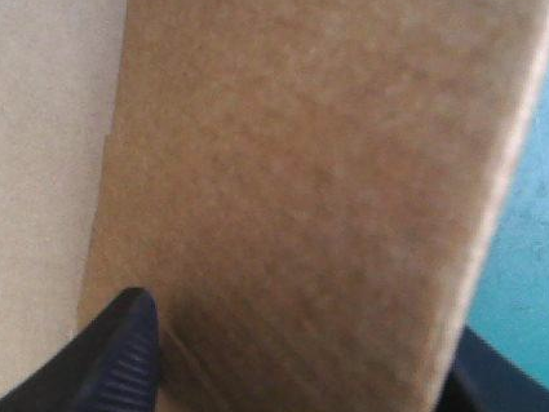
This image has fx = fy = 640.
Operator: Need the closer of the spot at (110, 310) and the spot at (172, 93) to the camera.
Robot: the spot at (110, 310)
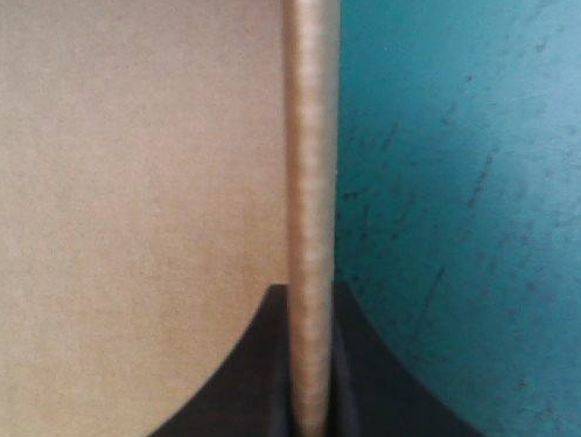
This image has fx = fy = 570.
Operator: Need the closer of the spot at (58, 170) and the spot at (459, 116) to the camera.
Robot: the spot at (58, 170)
